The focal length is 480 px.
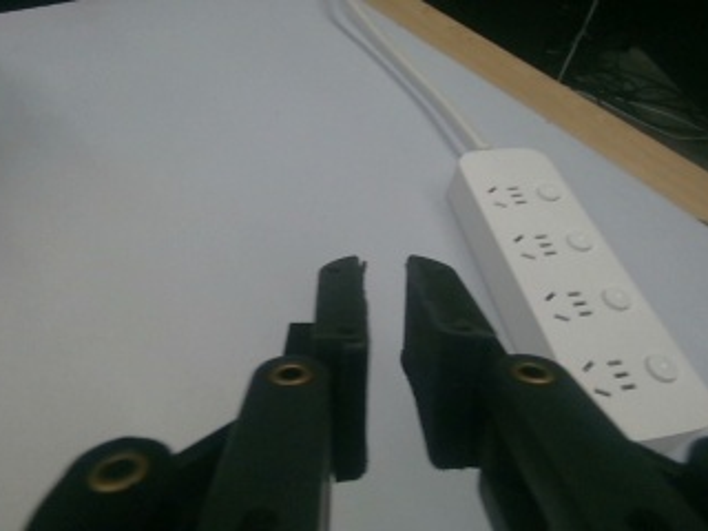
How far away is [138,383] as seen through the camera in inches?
9.33

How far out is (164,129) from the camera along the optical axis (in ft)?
1.19

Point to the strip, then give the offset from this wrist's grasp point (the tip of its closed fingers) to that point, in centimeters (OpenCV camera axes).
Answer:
[576,288], offset (11.6, 0.6, 15.2)

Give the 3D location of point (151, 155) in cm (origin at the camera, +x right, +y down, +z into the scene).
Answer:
(-14.7, -8.0, 34.2)

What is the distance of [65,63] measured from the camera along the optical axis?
0.40 meters

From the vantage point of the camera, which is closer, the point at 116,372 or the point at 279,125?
the point at 116,372

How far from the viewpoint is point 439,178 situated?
14.10 inches

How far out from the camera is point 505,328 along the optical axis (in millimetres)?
280

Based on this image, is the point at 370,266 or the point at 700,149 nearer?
the point at 370,266

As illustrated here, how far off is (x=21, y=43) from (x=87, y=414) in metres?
0.37

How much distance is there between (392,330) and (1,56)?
41.4 cm

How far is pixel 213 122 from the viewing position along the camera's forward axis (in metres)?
0.37

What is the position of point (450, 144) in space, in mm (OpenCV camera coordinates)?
(75, -95, 384)

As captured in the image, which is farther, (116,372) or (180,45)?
(180,45)

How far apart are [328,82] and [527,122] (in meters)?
0.17

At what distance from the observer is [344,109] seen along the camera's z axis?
40.1 centimetres

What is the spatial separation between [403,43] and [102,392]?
41.2 centimetres

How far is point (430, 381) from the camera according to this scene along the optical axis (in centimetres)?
8.4
